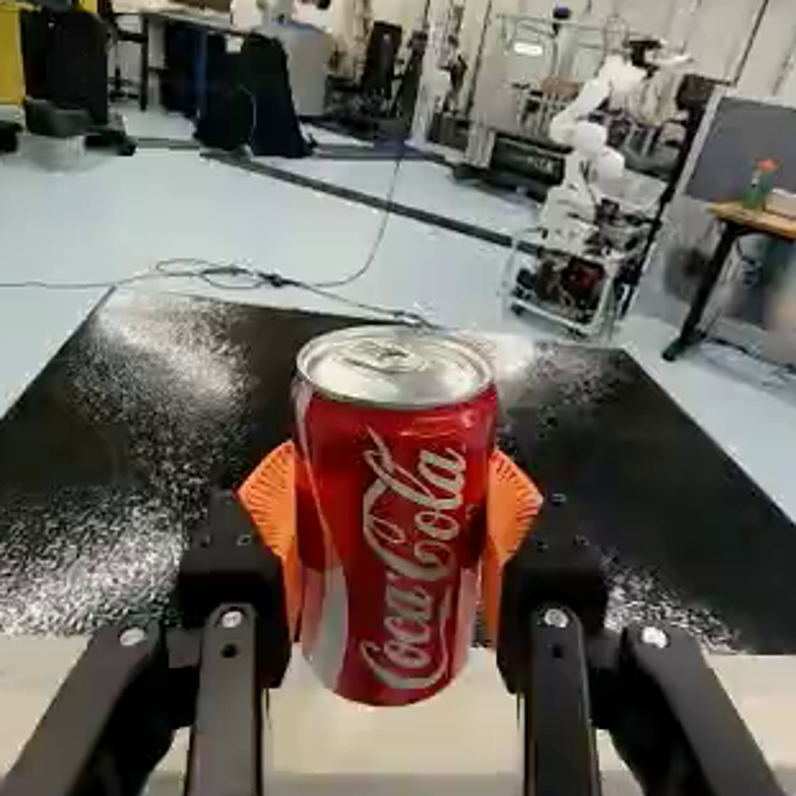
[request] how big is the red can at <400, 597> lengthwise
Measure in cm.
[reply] ~11.2cm
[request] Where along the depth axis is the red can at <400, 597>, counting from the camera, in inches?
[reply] ~6.7in
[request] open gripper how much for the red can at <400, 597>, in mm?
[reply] ~51mm
